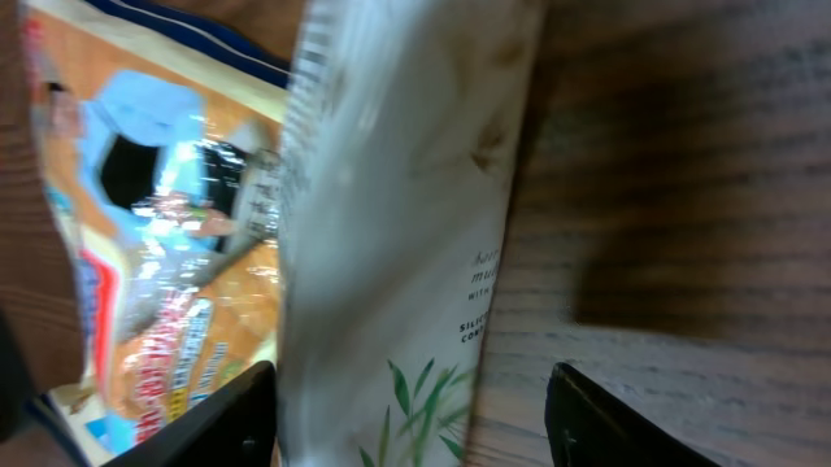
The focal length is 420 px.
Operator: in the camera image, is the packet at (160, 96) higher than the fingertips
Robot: Yes.
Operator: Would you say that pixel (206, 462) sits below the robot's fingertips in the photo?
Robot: Yes.
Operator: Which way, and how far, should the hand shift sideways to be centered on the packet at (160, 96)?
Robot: Something like 0.067 metres left.
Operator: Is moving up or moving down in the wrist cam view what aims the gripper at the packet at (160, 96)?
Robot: Up, in the camera frame.
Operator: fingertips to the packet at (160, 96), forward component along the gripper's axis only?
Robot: The packet at (160, 96) is 0.045 metres ahead.
